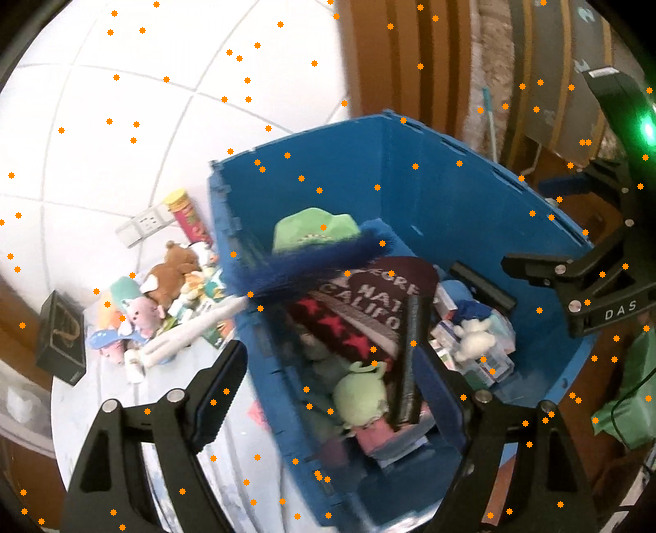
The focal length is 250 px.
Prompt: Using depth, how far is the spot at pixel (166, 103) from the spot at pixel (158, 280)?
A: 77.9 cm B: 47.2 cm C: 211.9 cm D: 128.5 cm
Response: B

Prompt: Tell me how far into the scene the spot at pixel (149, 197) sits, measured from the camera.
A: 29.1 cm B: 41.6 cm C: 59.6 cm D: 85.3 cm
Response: C

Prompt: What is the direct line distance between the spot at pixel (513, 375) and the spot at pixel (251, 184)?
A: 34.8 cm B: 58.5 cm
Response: B

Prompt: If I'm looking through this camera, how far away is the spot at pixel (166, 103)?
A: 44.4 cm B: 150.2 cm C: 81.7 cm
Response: A

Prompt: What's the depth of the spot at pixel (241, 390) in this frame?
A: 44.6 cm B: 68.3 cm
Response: A

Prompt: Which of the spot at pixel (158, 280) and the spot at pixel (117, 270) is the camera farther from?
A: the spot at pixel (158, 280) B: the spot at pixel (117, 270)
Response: B

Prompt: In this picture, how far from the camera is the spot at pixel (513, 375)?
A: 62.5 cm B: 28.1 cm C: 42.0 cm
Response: B

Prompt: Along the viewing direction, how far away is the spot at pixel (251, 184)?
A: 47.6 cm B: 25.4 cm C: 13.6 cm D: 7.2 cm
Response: A

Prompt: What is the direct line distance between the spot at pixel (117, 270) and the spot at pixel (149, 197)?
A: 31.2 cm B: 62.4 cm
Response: A

